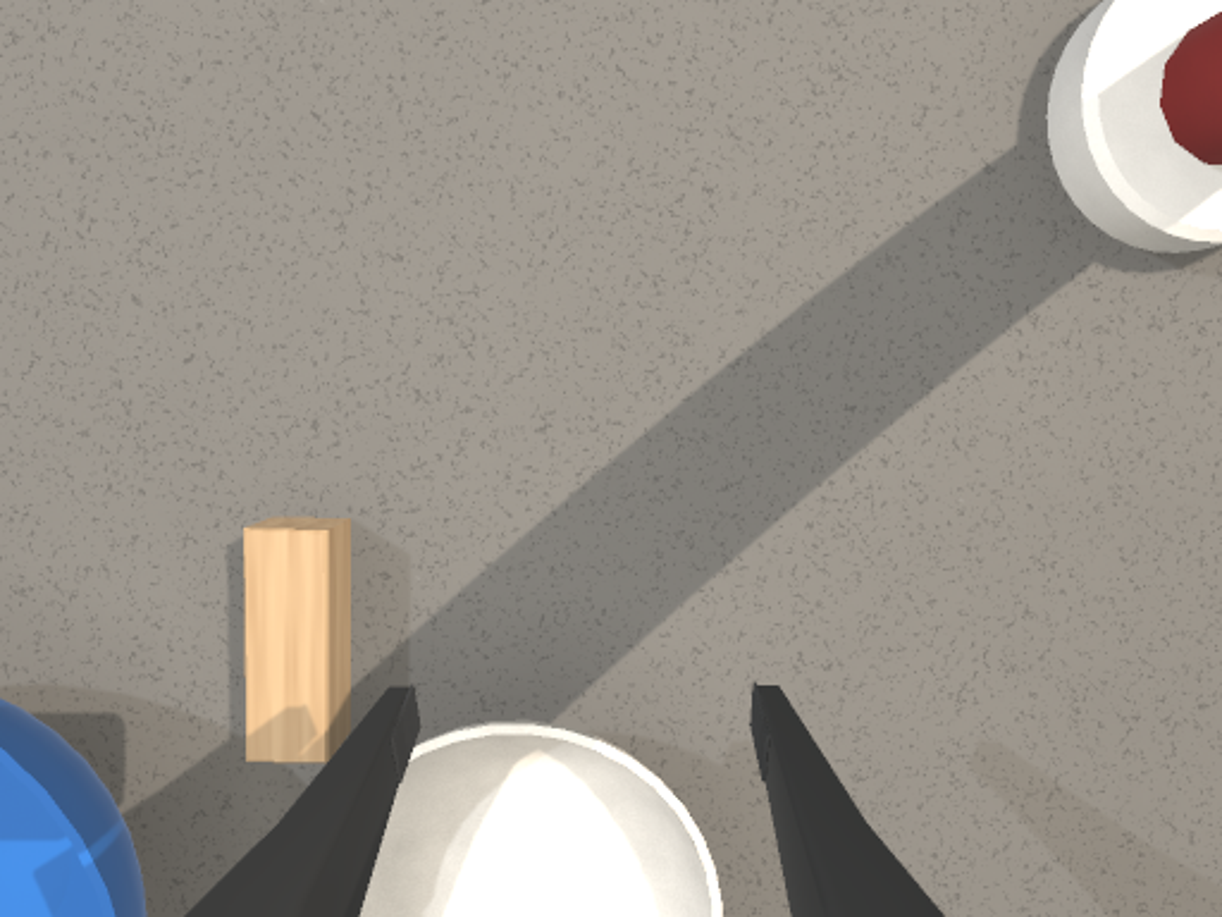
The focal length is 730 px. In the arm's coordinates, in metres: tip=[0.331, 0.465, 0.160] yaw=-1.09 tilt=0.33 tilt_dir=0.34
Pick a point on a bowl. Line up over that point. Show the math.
Bowl: pixel (538, 832)
Where the gripper would land: (586, 589)
Error right in the image ≈ -0.019 m
Error up in the image ≈ -0.084 m
Image right, in the arm's axes = (cos(yaw), sin(yaw)) = (cos(-1.09), sin(-1.09)) = (0.462, -0.887)
Image up, in the arm's axes = (-sin(yaw), cos(yaw)) = (0.887, 0.462)
Move = error right × image right + error up × image up = -0.019 × (0.462, -0.887) + (-0.084) × (0.887, 0.462) = (-0.083, -0.022) m
Target = tip + move = (0.331, 0.465) + (-0.083, -0.022) = (0.248, 0.443) m
Length of the move = √((-0.083)² + (-0.022)²) = 0.086 m
Lined up already (within 0.02 m)? 0.086 ≥ 0.02, so no
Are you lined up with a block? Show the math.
Block: pixel (297, 638)
Where the gripper would land: (586, 589)
Error right in the image ≈ -0.089 m
Error up in the image ≈ -0.007 m
Image right, in the arm's axes = (cos(yaw), sin(yaw)) = (cos(-1.09), sin(-1.09)) = (0.462, -0.887)
Image up, in the arm's axes = (-sin(yaw), cos(yaw)) = (0.887, 0.462)
Move = error right × image right + error up × image up = -0.089 × (0.462, -0.887) + (-0.007) × (0.887, 0.462) = (-0.047, 0.076) m
Target = tip + move = (0.331, 0.465) + (-0.047, 0.076) = (0.284, 0.541) m
Length of the move = √((-0.047)² + 0.076²) = 0.089 m
Lined up (within 0.02 m)? 0.089 ≥ 0.02, so no
